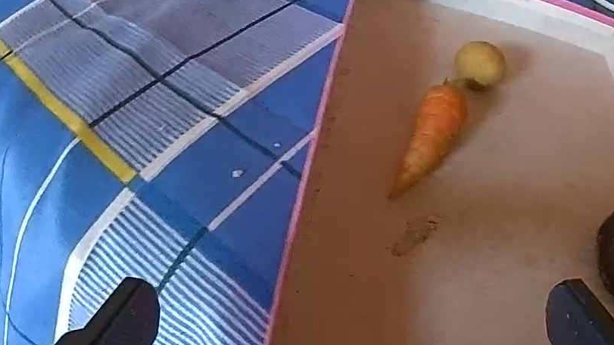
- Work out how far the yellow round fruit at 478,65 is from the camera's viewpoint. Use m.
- Roughly 0.230 metres.
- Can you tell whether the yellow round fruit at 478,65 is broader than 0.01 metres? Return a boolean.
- true
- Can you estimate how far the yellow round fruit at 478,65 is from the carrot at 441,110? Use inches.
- roughly 1.9 inches
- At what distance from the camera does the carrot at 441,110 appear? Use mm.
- That's 200 millimetres.
